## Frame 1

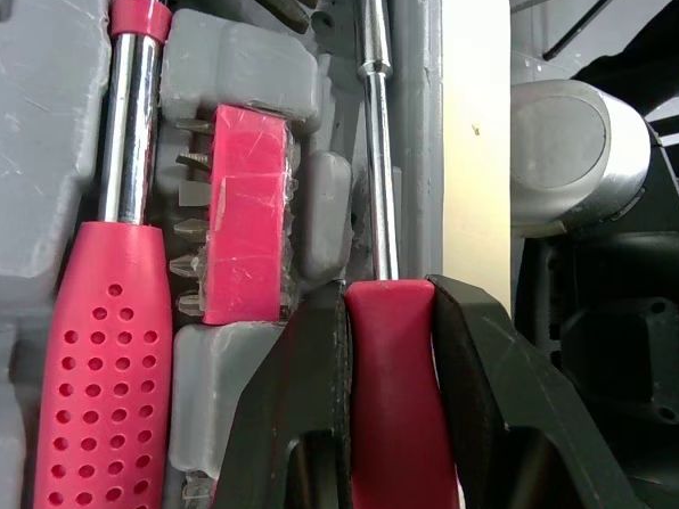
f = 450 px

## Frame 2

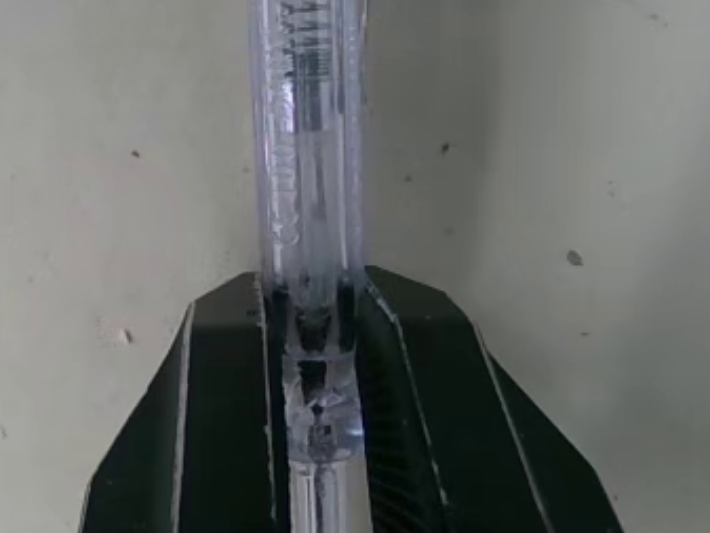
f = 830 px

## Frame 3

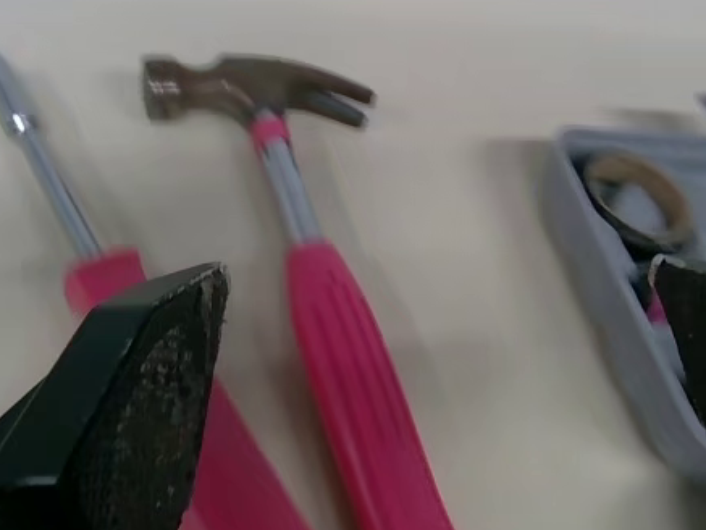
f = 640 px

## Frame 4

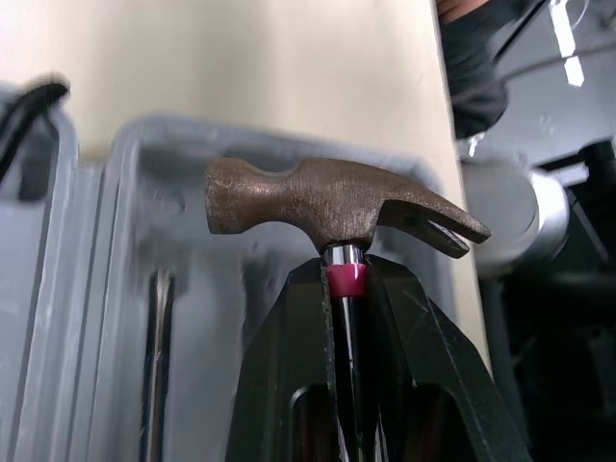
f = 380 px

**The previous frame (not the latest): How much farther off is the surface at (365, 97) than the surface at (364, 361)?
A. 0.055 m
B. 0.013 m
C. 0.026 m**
A

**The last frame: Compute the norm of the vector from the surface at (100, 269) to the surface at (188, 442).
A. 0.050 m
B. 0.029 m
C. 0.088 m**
A

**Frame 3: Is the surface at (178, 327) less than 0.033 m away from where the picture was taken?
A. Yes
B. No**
B

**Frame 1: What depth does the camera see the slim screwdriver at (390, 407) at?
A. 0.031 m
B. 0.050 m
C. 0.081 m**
C

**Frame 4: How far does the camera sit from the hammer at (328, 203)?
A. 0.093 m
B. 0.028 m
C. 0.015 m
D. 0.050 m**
A

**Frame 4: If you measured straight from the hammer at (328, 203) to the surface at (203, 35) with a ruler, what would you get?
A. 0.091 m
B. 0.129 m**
A

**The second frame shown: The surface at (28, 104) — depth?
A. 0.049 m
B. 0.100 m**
B

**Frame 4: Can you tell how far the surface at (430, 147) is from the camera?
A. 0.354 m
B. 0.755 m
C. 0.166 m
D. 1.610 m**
C

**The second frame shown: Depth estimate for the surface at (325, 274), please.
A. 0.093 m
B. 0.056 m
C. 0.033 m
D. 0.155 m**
A

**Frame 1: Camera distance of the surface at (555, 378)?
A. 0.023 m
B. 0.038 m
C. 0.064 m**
C

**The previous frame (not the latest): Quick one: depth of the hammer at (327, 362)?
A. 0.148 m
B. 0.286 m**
A

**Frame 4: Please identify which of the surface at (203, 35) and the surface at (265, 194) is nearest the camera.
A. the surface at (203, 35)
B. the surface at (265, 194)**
B

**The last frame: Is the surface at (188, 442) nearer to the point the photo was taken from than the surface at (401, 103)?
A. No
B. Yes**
B

